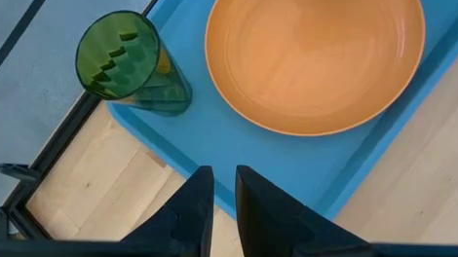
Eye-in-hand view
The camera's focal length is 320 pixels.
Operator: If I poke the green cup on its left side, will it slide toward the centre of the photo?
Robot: yes
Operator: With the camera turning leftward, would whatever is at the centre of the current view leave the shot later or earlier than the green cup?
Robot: earlier
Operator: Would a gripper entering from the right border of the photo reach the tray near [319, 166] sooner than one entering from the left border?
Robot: yes
